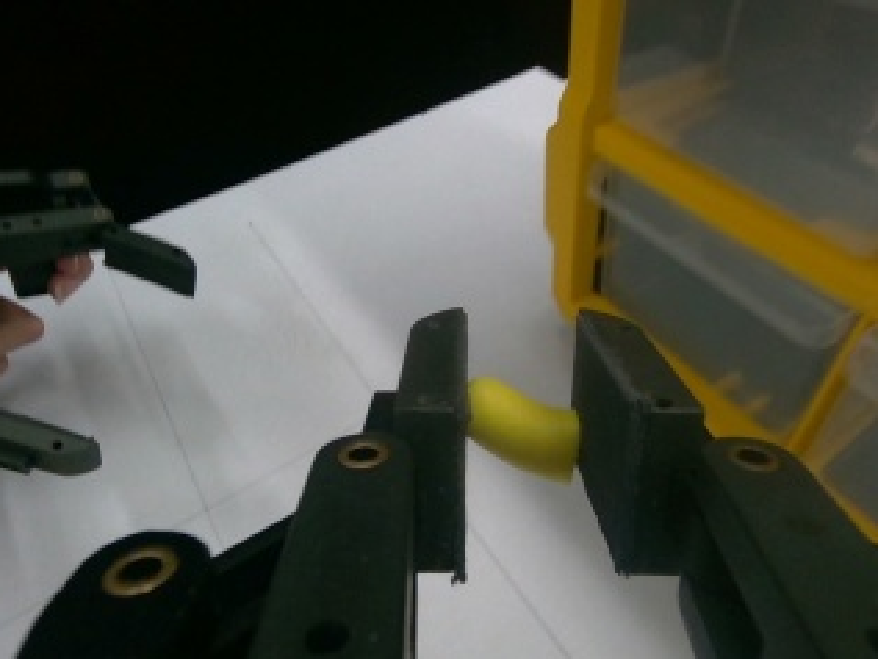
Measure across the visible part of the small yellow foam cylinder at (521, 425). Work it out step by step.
Physical size ≈ 1.0 cm
Edge pixels: (507, 462), (532, 400)
Apparent size = √((532 − 507)² + (462 − 400)²) = 67 px
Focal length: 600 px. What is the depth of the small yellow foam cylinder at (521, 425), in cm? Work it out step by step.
Depth = focal length × physical size / apparent size = 600 × 1.0 / 67 = 9.0 cm
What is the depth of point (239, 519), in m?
0.267
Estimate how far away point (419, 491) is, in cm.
7.8
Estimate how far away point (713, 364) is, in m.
0.254
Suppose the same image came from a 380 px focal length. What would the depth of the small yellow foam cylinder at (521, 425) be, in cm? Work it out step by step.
Depth = focal length × physical size / apparent size = 380 × 1.0 / 67 = 5.7 cm
